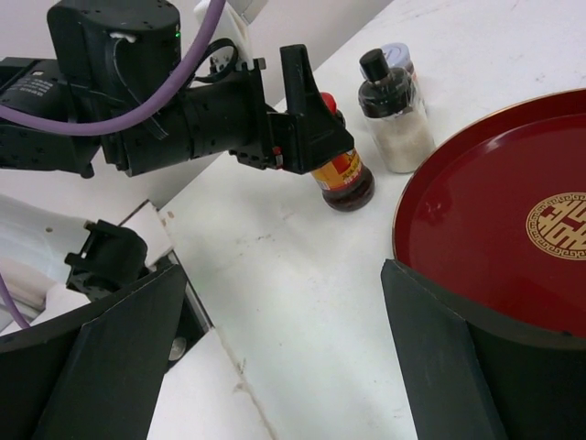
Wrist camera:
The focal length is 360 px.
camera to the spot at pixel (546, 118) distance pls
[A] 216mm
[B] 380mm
[B]
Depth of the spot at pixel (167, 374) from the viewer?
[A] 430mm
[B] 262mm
[A]
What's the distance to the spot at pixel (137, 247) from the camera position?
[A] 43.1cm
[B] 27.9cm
[A]
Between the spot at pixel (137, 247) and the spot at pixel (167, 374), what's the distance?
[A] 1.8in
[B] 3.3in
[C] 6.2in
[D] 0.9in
[C]
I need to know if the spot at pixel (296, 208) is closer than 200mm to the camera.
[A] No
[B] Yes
[A]
